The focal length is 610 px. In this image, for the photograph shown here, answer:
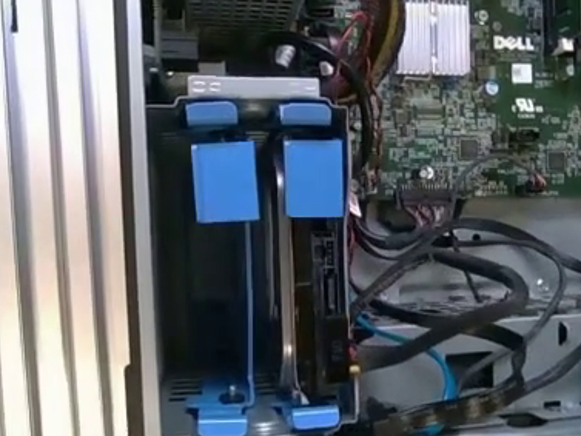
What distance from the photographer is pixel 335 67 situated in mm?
278

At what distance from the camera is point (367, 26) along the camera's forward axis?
294mm

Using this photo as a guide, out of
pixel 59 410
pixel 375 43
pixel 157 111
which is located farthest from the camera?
pixel 59 410

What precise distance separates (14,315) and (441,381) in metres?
0.235

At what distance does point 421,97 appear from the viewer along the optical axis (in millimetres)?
359

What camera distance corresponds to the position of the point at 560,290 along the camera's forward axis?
0.943 ft

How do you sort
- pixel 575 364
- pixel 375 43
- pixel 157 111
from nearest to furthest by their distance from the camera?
pixel 157 111 < pixel 575 364 < pixel 375 43

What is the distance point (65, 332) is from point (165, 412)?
6.45 inches

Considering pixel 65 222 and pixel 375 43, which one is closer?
pixel 375 43

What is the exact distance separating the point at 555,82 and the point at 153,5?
26.0 cm

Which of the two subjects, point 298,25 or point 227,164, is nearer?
point 227,164

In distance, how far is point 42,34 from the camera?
357mm

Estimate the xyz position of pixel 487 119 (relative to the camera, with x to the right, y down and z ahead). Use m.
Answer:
(0.118, -0.059, 0.366)

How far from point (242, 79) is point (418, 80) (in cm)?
17.9

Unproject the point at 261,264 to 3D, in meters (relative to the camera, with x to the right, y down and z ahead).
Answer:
(-0.011, 0.018, 0.235)

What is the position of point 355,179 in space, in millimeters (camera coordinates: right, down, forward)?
(37, -21, 350)

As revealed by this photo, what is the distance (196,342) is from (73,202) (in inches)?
4.19

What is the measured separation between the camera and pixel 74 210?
353mm

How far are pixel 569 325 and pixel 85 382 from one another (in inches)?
10.34

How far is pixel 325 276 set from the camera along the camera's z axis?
21.3 cm

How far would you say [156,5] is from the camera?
0.714 feet

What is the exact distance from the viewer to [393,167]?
35.4 cm

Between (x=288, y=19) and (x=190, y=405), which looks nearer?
(x=190, y=405)
